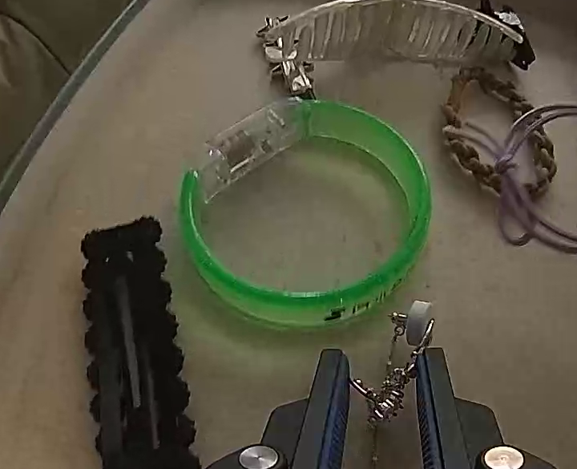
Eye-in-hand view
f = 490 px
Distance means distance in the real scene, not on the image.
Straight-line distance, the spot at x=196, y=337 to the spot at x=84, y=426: 0.042 m.
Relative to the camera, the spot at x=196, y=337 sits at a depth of 0.136 m.
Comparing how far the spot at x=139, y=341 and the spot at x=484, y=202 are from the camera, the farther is the spot at x=484, y=202.
